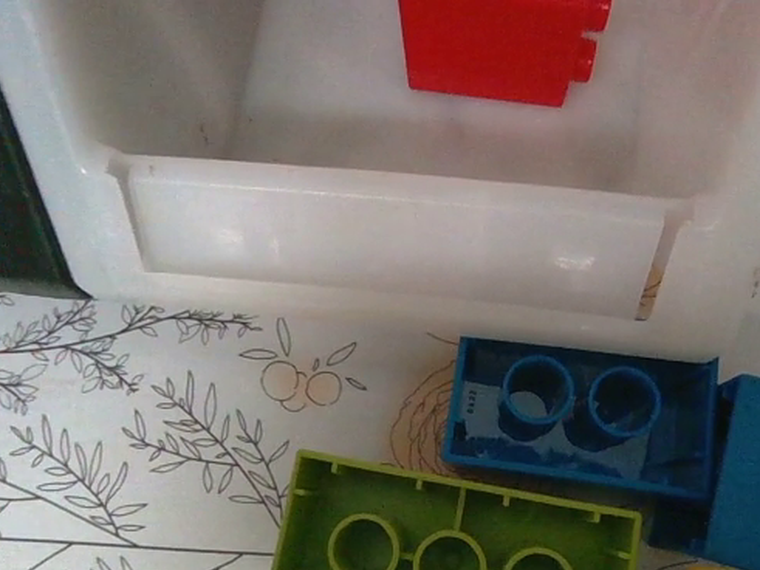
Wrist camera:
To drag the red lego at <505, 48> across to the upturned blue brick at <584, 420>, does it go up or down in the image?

down

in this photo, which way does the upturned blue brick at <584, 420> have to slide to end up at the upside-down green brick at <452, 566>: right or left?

left

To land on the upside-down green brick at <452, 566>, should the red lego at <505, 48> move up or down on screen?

down

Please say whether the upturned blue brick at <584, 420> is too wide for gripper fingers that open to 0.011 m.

yes

